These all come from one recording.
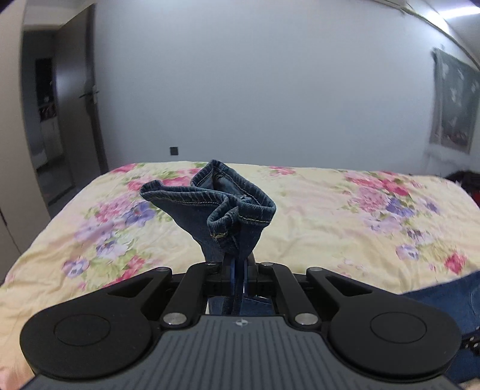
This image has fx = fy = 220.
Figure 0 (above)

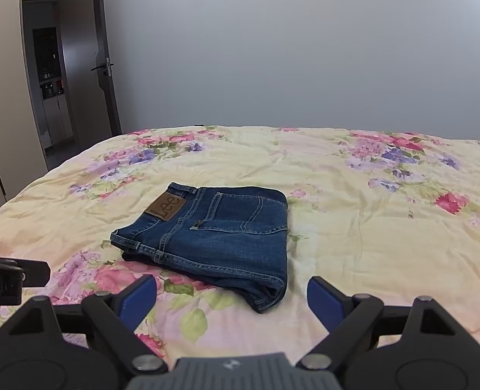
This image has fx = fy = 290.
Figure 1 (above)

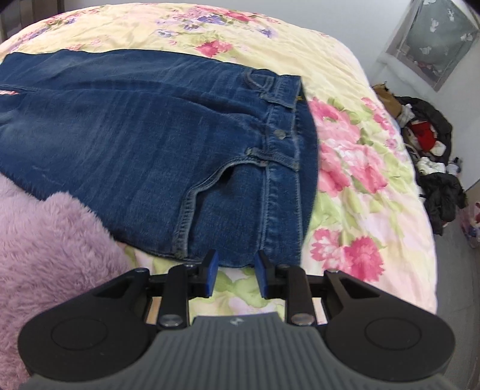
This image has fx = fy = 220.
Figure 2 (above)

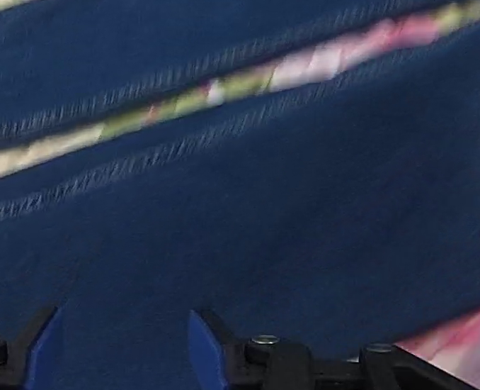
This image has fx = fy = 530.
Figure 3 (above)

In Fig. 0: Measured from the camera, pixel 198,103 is 170.5cm away.
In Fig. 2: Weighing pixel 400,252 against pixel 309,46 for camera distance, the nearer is pixel 400,252.
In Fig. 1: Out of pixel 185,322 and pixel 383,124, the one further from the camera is pixel 383,124.
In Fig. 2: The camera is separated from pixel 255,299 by 18.4cm.
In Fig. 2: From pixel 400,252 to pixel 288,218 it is 17.1cm.
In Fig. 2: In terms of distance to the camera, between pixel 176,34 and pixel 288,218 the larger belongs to pixel 176,34.
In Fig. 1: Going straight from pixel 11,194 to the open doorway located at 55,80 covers 316.6cm.
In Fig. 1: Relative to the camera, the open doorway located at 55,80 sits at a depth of 360.9cm.
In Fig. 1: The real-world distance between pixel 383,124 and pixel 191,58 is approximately 153.1cm.
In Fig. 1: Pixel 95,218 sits 55.2cm from the camera.
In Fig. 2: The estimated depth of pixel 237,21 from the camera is 61.7cm.
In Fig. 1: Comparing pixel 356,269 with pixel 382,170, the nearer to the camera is pixel 356,269.
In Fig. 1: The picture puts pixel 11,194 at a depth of 145.4cm.
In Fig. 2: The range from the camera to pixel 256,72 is 39.2cm.
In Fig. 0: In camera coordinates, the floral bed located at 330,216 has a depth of 58.3cm.
